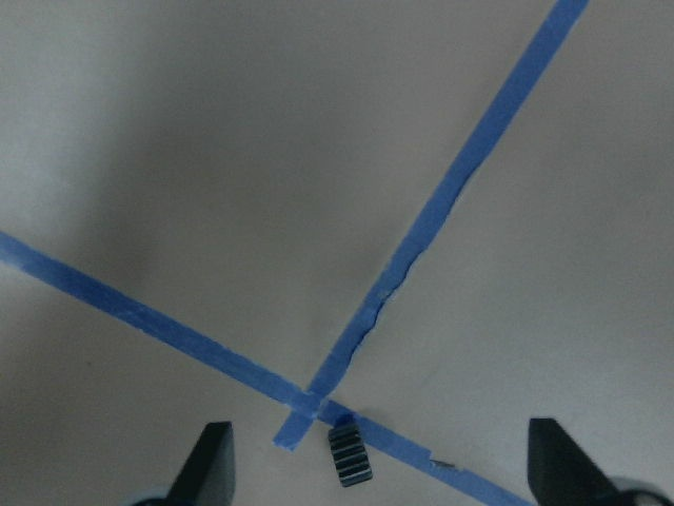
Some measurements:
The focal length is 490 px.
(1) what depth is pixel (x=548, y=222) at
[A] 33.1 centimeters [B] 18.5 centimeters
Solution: B
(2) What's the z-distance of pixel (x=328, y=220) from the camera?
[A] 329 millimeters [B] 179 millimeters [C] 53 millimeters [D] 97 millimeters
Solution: B
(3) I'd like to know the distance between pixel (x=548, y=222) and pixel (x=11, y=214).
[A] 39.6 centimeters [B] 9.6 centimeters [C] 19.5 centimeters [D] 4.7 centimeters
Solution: C
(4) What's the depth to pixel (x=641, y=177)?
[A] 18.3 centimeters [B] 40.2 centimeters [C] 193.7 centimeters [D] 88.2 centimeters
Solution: A
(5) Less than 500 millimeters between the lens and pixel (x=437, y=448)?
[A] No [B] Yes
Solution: B
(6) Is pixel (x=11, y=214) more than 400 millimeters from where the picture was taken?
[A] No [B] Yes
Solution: A
